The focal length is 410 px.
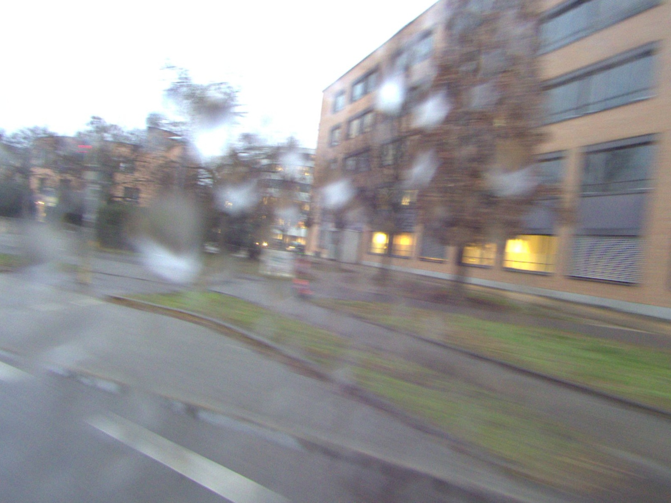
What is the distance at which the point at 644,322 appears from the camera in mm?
13493

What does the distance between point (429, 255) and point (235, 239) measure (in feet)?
41.0

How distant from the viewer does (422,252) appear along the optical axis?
28.3 metres

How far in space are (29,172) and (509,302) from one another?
31399mm

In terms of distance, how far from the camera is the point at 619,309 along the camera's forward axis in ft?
52.8

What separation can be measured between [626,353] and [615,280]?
10.3 meters

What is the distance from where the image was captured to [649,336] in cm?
1090

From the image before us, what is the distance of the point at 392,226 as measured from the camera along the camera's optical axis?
17898mm

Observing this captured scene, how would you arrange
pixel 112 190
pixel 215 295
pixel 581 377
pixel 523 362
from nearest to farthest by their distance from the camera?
pixel 581 377 → pixel 523 362 → pixel 215 295 → pixel 112 190

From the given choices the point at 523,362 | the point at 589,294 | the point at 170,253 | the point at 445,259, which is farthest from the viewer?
the point at 445,259

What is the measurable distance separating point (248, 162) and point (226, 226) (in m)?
4.32

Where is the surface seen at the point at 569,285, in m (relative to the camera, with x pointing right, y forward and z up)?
(10.35, 18.10, -1.46)

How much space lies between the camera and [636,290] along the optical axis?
15.6 metres

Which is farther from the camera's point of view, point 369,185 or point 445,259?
point 445,259

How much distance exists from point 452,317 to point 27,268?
11.0 meters

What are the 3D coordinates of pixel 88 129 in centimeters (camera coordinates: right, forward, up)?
(-1313, 2237, 622)

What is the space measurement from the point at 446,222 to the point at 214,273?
8.37 meters

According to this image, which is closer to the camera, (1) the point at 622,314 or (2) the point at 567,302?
(1) the point at 622,314

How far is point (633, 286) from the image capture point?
15.7m

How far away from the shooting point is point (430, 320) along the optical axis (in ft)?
31.4

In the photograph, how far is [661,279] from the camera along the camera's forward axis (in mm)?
14846

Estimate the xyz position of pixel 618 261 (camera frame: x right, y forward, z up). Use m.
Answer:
(11.31, 16.39, -0.38)
